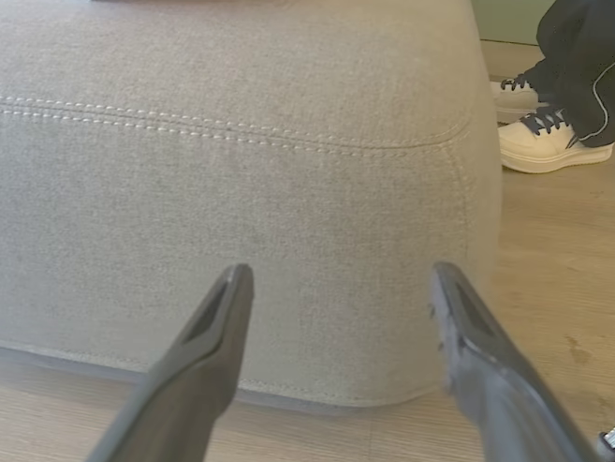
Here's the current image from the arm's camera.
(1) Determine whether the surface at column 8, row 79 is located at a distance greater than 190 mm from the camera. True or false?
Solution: true
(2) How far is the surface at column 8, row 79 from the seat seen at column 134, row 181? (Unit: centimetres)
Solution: I get 10.6 cm.
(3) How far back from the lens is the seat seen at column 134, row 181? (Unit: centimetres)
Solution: Roughly 28.5 cm from the viewpoint.
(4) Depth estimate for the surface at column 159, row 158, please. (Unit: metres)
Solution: Its depth is about 0.278 m.
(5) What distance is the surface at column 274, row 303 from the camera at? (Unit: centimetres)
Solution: The camera is 31.0 cm from the surface at column 274, row 303.
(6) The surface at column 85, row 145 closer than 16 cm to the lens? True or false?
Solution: false
